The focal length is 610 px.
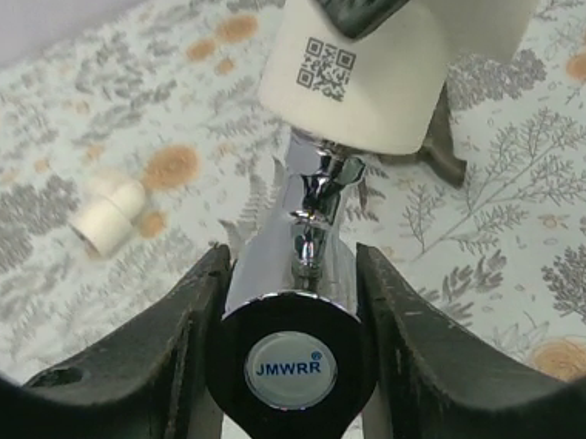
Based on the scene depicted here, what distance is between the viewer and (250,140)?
0.48 meters

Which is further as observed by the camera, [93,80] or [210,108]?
[93,80]

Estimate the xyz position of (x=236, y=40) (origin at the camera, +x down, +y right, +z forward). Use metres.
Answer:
(-0.168, -0.053, 0.560)

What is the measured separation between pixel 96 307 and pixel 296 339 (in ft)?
1.14

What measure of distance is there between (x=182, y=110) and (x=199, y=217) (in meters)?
0.12

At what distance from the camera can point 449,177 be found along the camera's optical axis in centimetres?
41.1

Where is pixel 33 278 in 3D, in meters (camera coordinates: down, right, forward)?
(0.042, -0.189, 0.445)

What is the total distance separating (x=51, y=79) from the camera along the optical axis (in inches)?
22.87

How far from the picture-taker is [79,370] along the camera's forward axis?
79mm

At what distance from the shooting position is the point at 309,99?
0.12 meters

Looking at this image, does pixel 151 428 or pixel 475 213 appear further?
pixel 475 213

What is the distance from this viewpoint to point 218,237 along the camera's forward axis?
43.3 cm

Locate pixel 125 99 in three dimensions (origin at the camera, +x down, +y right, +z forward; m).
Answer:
(-0.109, -0.151, 0.542)

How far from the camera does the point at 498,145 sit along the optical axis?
0.43m

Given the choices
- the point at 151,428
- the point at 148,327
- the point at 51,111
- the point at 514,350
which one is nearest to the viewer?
the point at 151,428

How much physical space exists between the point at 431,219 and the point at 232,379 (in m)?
0.32

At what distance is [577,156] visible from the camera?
16.23 inches

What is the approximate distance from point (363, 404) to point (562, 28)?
1.558 feet

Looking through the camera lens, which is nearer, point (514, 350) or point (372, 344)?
point (372, 344)

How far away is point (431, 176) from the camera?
427 mm

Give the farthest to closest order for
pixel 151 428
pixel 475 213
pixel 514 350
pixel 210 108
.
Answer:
pixel 210 108
pixel 475 213
pixel 514 350
pixel 151 428

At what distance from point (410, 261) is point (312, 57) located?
29.3 cm

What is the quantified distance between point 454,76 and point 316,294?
1.367 feet
